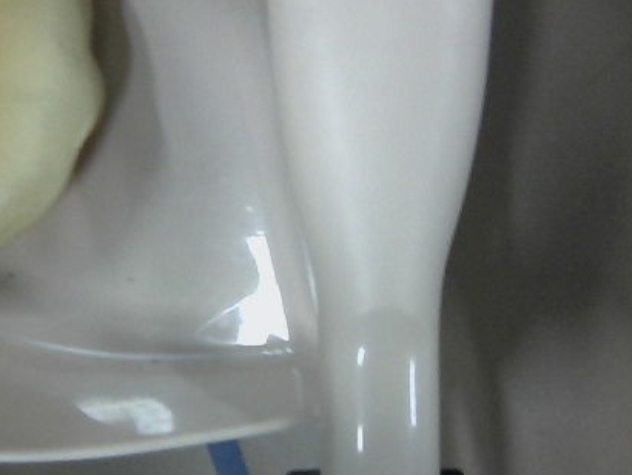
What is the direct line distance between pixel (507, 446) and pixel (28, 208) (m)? 0.143
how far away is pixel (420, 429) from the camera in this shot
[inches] 4.9
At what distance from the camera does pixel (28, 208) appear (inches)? 6.8
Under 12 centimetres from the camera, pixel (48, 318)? nope
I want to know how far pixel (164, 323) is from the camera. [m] 0.199
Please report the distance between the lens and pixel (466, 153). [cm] 12.3
